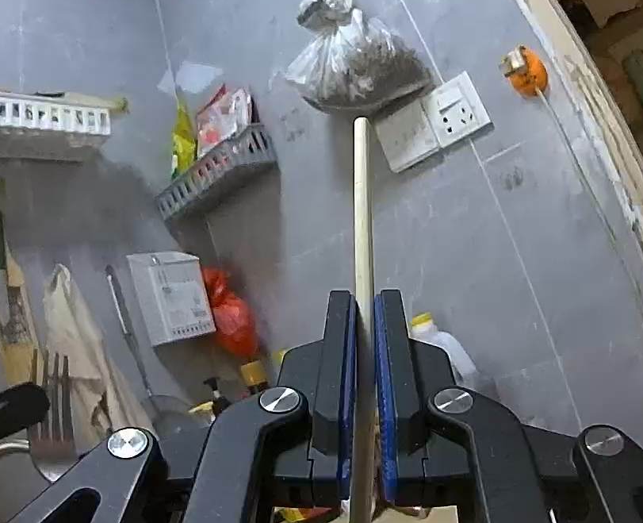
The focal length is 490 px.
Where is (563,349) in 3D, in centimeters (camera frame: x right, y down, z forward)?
(33.0, 13.3, 61.3)

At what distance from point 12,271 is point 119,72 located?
53.4cm

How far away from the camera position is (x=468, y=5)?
630 millimetres

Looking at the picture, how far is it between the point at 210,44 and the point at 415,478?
1.079 meters

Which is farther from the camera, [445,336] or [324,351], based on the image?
[445,336]

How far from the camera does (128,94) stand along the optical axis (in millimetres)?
977

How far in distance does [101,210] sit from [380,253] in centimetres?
51.8

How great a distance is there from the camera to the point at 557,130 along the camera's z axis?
58.4cm

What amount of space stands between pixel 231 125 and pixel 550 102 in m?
0.550

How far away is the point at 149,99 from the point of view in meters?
1.013

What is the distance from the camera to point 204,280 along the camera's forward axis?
2.966 feet

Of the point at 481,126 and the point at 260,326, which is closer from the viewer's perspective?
the point at 481,126

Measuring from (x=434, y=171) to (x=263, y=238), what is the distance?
0.376 meters

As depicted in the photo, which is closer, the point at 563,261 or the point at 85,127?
the point at 563,261

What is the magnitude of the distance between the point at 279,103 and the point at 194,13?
0.389m

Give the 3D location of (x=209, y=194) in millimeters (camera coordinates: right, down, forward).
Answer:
(-211, -123, 898)

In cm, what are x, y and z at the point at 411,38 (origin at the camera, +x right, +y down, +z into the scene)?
(13.8, -34.4, 69.3)

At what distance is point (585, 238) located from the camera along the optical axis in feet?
1.903

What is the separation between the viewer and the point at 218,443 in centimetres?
7.6

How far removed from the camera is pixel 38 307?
0.700 m

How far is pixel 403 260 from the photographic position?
753 millimetres

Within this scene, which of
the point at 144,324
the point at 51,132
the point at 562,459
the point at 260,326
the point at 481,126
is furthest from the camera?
the point at 260,326

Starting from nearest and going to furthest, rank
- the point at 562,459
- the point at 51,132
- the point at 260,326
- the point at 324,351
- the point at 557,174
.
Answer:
the point at 562,459 → the point at 324,351 → the point at 557,174 → the point at 51,132 → the point at 260,326
